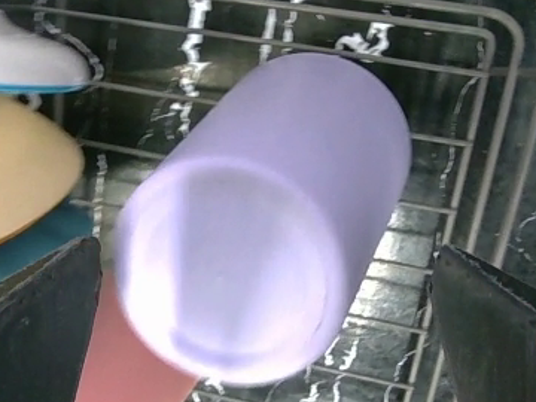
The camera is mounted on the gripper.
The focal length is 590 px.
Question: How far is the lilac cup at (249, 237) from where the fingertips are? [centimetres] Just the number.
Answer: 1.8

